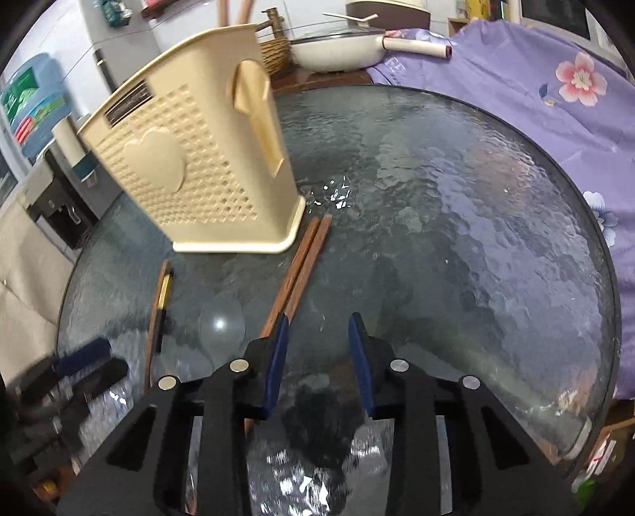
nearer item, the surface at (x=128, y=370) vs the surface at (x=444, y=116) ... The surface at (x=128, y=370).
shallower of the surface at (x=339, y=62) and the surface at (x=217, y=246) ... The surface at (x=217, y=246).
true distance the surface at (x=339, y=62) to the surface at (x=217, y=246) ... 59.3 centimetres.
front-most of the surface at (x=348, y=66), the surface at (x=276, y=308) ... The surface at (x=276, y=308).
estimated depth of the surface at (x=235, y=213) ... 15.8 centimetres.
